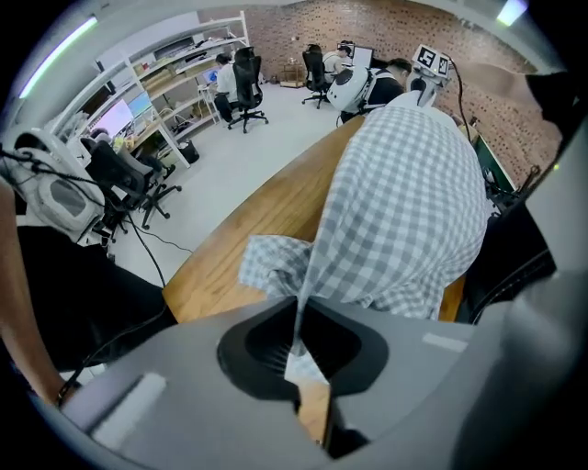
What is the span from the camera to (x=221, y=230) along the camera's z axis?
301 mm

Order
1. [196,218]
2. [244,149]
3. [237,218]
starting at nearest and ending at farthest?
1. [237,218]
2. [196,218]
3. [244,149]

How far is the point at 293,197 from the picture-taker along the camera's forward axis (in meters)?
0.33

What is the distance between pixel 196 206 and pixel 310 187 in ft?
4.65

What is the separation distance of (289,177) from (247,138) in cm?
206.0

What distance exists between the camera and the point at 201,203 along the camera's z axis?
126.8cm

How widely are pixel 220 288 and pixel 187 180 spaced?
6.174 ft

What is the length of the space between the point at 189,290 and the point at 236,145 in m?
2.12

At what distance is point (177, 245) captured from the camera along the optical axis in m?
1.05

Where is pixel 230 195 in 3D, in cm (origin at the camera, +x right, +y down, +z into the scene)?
(-65.6, -34.6, 129.1)

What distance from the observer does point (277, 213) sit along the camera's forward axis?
0.31 metres

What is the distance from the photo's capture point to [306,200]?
32.6 cm

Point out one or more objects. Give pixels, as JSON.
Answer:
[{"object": "checked cloth", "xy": [405, 201]}]

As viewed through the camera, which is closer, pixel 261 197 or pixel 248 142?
pixel 261 197

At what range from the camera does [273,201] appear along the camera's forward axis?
32.9 cm

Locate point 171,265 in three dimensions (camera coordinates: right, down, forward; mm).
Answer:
(-1106, 318, 967)

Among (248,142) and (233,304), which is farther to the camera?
(248,142)

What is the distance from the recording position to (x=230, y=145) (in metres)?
1.75
